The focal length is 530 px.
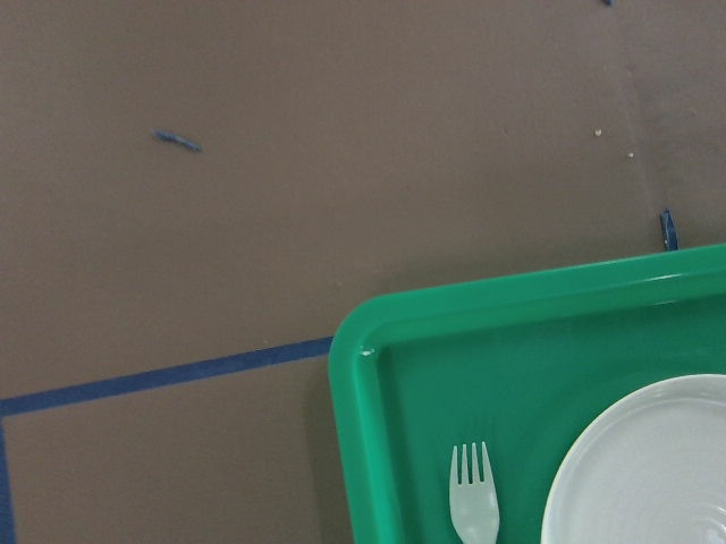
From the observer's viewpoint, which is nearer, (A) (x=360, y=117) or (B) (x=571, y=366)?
(B) (x=571, y=366)

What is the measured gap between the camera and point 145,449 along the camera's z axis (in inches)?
11.70

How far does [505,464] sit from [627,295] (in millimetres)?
114

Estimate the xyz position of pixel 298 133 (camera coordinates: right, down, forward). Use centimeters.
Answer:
(-3.9, -8.6, 31.9)

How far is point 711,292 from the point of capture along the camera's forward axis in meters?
0.299

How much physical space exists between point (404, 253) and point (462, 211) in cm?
4.3

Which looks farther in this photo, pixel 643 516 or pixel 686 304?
pixel 686 304

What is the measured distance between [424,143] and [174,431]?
0.222 meters

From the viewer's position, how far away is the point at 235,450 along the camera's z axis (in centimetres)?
29.6

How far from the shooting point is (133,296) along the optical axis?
1.012ft

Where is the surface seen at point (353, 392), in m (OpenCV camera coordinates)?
(-0.005, 0.060, 0.265)

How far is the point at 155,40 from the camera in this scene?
32.9 cm

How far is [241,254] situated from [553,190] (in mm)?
188

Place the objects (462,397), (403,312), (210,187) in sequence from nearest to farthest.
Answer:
(403,312)
(462,397)
(210,187)

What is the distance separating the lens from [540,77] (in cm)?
32.2

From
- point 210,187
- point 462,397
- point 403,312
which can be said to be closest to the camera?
point 403,312

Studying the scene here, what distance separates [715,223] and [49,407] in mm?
401

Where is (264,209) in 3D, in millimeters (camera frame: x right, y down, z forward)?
(-58, -39, 314)

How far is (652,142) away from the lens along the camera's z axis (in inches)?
12.41

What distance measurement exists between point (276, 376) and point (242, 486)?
2.48 inches

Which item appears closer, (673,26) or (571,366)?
(571,366)

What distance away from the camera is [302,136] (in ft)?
1.047

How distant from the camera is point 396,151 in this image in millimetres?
317
